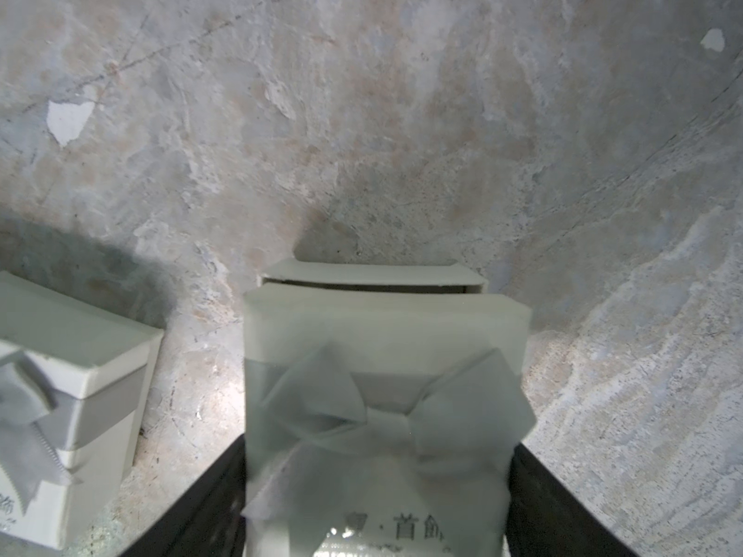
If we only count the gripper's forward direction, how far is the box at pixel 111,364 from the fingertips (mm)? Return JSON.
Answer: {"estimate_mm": 23}
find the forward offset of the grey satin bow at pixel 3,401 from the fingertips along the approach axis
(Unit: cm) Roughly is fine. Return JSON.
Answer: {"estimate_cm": 1}
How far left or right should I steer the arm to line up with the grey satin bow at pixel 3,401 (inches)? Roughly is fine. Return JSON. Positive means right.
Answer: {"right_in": -5}
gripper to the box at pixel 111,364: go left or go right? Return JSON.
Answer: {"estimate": "left"}
